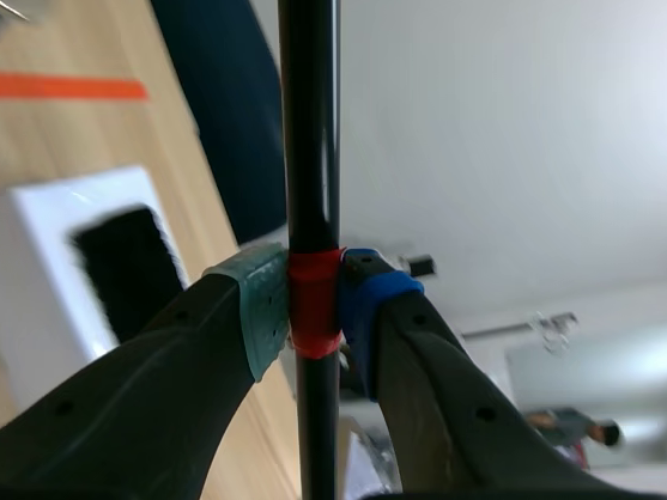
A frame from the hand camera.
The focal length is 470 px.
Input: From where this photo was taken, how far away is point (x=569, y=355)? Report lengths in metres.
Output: 2.501
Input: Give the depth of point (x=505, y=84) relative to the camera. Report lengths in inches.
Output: 52.3
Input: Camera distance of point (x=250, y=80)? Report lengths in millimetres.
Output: 633
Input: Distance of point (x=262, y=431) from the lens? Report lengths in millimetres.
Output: 583
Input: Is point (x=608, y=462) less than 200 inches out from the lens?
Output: yes
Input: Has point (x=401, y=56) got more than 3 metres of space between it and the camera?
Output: no
